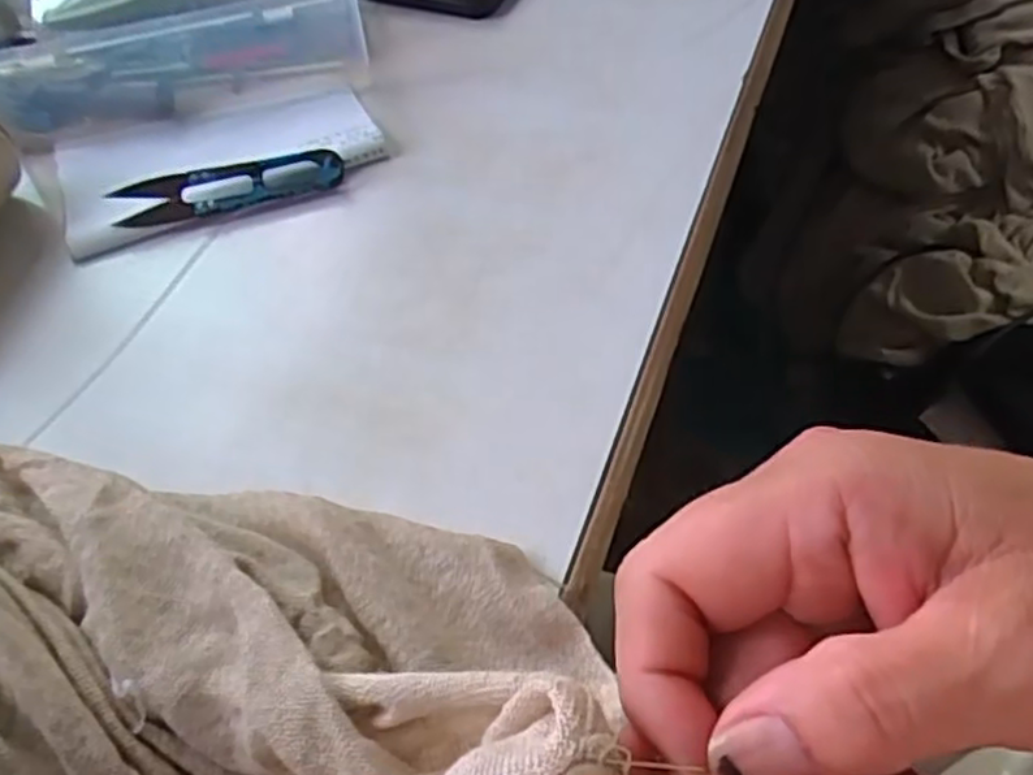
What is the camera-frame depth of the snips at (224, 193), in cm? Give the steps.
Edge pixels: (107, 198), (338, 154)
Actual size parallel to the image plane ≈ 10.8 cm
Size in the image = √((338 − 107)² + (198 − 154)²) = 235 px
Focal length ≈ 880 px
Distance = focal length × actual size ÷ size in the image = 880 × 10.8 ÷ 235 = 40.4 cm
